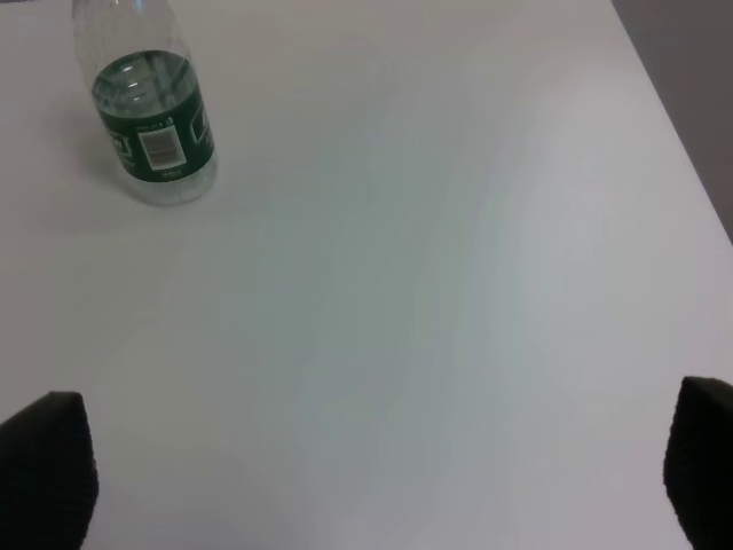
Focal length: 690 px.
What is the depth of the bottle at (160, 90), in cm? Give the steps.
Physical span ≈ 5.7 cm
Edge pixels: (98, 112), (196, 78)
Apparent span = sqrt((196 - 98)^2 + (112 - 78)^2) = 104 px
Distance = focal length * physical span / apparent span = 690 * 5.7 / 104 = 37.8 cm
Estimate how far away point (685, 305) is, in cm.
39.2
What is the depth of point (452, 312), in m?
0.391
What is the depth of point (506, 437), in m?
0.346
